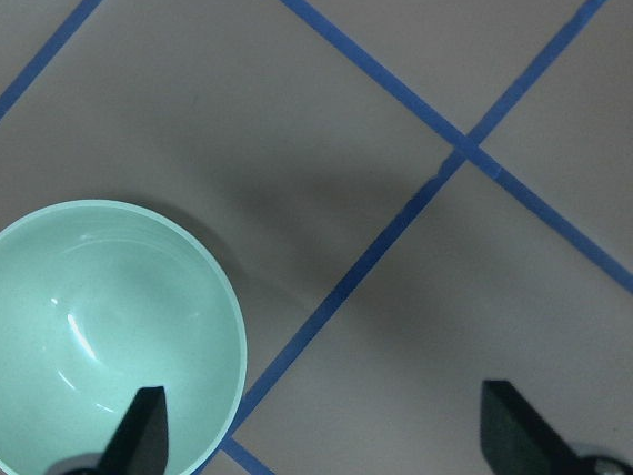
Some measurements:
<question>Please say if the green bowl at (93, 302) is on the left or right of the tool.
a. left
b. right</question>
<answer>a</answer>
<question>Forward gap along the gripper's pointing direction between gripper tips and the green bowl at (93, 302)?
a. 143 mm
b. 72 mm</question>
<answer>a</answer>
